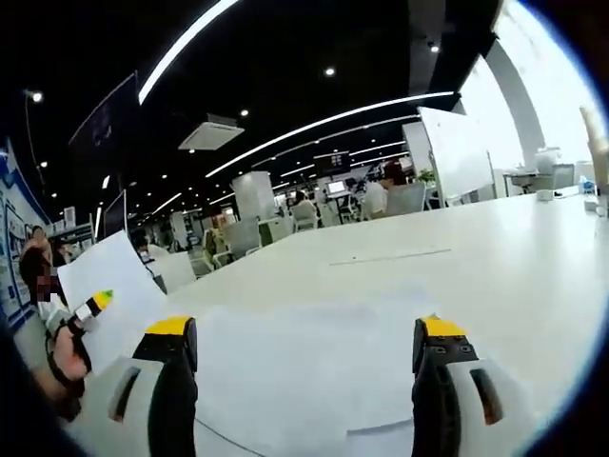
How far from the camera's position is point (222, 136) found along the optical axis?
3.106 meters

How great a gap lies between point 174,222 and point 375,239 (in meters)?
5.315

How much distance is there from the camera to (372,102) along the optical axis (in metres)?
3.393

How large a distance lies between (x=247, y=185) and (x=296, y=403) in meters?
5.331

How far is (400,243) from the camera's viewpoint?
50.9cm

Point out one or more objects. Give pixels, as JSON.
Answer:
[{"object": "table", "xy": [495, 257]}]

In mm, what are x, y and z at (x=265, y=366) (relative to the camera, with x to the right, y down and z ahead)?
(-44, 150, 184)

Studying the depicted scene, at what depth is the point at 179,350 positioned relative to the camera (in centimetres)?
6.6

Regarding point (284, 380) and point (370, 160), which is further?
point (370, 160)

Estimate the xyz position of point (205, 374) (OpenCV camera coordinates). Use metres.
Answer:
(-0.118, 0.170, 0.171)

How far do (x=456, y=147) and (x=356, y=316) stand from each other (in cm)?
139.3

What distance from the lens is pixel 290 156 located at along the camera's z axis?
16.882ft

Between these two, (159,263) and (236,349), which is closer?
(236,349)

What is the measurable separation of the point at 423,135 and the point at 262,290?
19.409 ft

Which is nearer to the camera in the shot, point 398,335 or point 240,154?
point 398,335

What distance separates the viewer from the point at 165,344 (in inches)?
2.65

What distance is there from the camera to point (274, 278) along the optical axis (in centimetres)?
49.1

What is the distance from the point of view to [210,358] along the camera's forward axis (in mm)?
203
